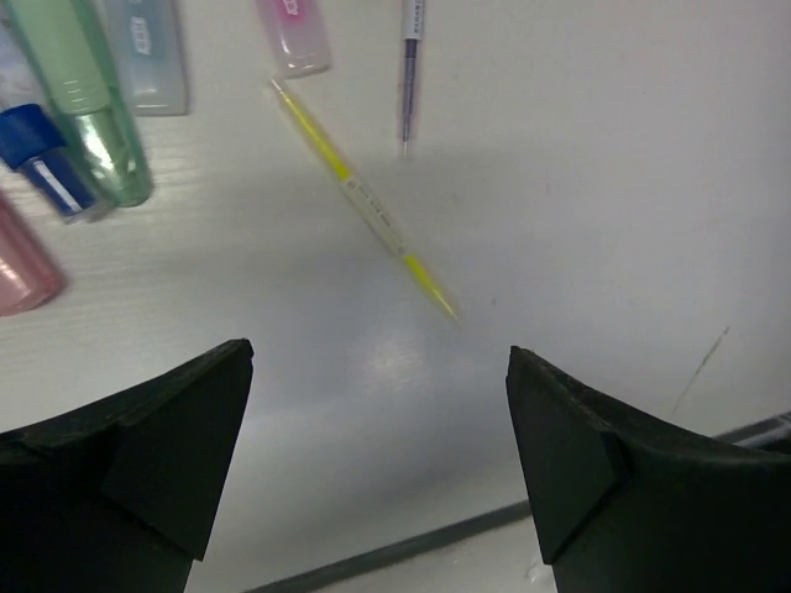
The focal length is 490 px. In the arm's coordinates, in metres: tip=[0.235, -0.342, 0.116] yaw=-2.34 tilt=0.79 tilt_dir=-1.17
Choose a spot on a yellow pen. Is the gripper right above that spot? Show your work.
Yellow pen: at (359, 192)
Going straight down, the gripper lands at: (310, 302)
Gap right in the picture ≈ 0.023 m
Gap up in the picture ≈ 0.053 m
Picture right, in the arm's axes = (cos(yaw), sin(yaw)) = (cos(-2.34), sin(-2.34)) = (-0.696, -0.718)
Picture up, in the arm's axes = (-sin(yaw), cos(yaw)) = (0.718, -0.696)
Move = gap right · picture right + gap up · picture up = 0.023 · (-0.696, -0.718) + 0.053 · (0.718, -0.696) = (0.022, -0.053) m
Goal = tip + move = (0.235, -0.342) + (0.022, -0.053) = (0.257, -0.395) m
Distance to move = √(0.022² + (-0.053)²) = 0.057 m
Lined up (within 0.02 m)? 0.057 ≥ 0.02, so no
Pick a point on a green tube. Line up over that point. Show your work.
Green tube: at (58, 33)
Going straight down, the gripper lands at: (310, 302)
Gap right in the picture ≈ -0.094 m
Gap up in the picture ≈ 0.108 m
Picture right, in the arm's axes = (cos(yaw), sin(yaw)) = (cos(-2.34), sin(-2.34)) = (-0.696, -0.718)
Picture up, in the arm's axes = (-sin(yaw), cos(yaw)) = (0.718, -0.696)
Move = gap right · picture right + gap up · picture up = -0.094 · (-0.696, -0.718) + 0.108 · (0.718, -0.696) = (0.143, -0.008) m
Goal = tip + move = (0.235, -0.342) + (0.143, -0.008) = (0.378, -0.350) m
Distance to move = √(0.143² + (-0.008)²) = 0.143 m
Lined up before the move (within 0.02 m)? 0.143 ≥ 0.02, so no
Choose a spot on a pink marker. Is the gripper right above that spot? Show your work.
Pink marker: at (292, 21)
Going straight down, the gripper lands at: (310, 302)
Gap right in the picture ≈ -0.009 m
Gap up in the picture ≈ 0.122 m
Picture right, in the arm's axes = (cos(yaw), sin(yaw)) = (cos(-2.34), sin(-2.34)) = (-0.696, -0.718)
Picture up, in the arm's axes = (-sin(yaw), cos(yaw)) = (0.718, -0.696)
Move = gap right · picture right + gap up · picture up = -0.009 · (-0.696, -0.718) + 0.122 · (0.718, -0.696) = (0.094, -0.078) m
Goal = tip + move = (0.235, -0.342) + (0.094, -0.078) = (0.329, -0.420) m
Distance to move = √(0.094² + (-0.078)²) = 0.122 m
Lined up (within 0.02 m)? 0.122 ≥ 0.02, so no
